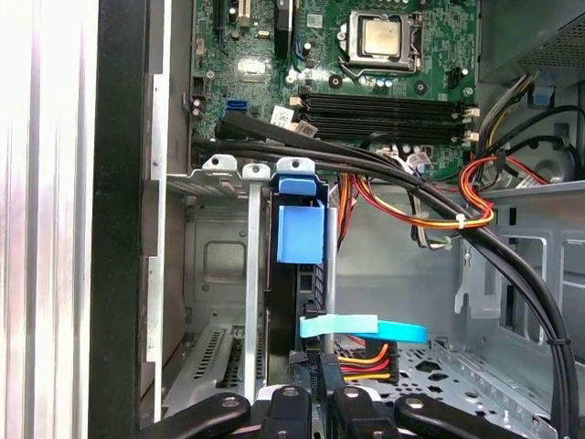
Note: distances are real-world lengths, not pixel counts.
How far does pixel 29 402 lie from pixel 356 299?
298 mm

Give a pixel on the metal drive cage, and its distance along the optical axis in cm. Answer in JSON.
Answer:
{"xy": [214, 275], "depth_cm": 31.5}

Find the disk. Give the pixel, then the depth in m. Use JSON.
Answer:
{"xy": [301, 228], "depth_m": 0.165}

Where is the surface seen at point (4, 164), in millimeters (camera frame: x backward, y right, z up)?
(-303, -245, 51)

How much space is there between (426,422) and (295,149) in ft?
0.58

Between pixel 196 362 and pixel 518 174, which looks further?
pixel 518 174

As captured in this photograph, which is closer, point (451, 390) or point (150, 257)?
point (150, 257)

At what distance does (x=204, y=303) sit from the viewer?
0.31 m

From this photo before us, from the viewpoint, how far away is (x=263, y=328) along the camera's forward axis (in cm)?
17.0

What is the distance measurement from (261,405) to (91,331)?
0.258 ft

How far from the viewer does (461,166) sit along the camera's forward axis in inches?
12.51

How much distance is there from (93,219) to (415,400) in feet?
0.43

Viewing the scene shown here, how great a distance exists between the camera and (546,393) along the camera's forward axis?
0.749 ft

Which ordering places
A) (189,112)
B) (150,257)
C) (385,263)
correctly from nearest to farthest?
(150,257), (189,112), (385,263)

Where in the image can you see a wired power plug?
(361,361)

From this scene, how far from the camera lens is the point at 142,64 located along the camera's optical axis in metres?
0.14

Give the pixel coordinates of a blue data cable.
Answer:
(361, 327)

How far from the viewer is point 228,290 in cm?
31.6

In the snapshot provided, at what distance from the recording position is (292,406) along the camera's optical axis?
104mm

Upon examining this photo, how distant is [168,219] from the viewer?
25.6 centimetres

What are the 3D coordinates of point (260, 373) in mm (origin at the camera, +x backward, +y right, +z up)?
(-171, -16, -71)
